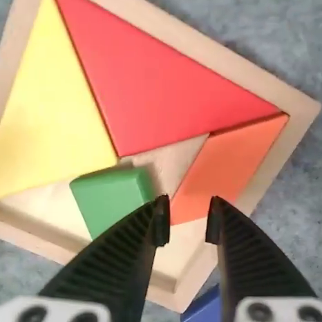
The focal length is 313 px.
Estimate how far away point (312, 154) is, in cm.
14.2
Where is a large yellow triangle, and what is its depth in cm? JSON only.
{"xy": [43, 128], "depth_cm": 12.9}
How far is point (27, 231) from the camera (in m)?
0.15
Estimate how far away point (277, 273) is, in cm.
8.7
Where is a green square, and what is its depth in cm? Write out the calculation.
Location: (107, 197)
Endpoints: (79, 210), (151, 180)
Apparent size = √((151 − 79)² + (210 − 180)²) = 78 px
Physical size ≈ 3.6 cm
Distance from the camera = focal length × physical size ÷ apparent size = 313 × 3.6 ÷ 78 = 14.4 cm
